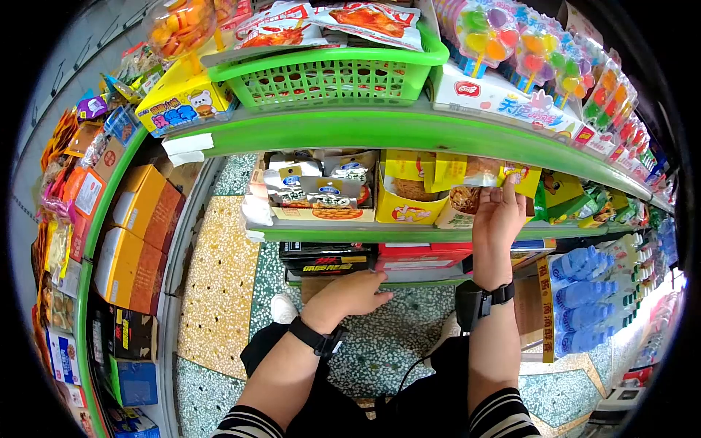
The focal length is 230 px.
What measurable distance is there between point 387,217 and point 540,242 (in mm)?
458

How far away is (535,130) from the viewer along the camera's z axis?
0.168 m

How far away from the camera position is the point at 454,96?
16.1 cm

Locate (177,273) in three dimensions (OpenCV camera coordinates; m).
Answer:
(-0.743, 0.237, 0.739)

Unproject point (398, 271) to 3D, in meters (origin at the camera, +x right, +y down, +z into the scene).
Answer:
(0.154, 0.169, 0.696)

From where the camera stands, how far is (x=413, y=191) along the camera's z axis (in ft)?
1.198

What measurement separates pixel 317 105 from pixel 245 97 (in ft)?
0.221

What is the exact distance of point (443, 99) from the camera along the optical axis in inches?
6.57

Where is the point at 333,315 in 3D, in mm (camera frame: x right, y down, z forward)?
(-22, 134, 290)

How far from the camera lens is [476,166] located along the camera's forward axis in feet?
0.916

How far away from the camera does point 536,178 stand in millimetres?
254

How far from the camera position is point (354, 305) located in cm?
31.1

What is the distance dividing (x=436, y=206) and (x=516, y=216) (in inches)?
5.29

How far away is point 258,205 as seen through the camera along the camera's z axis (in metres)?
0.396

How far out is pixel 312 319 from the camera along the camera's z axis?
0.929 ft

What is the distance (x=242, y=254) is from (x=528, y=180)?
992 mm

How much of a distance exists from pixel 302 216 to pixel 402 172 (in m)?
0.197
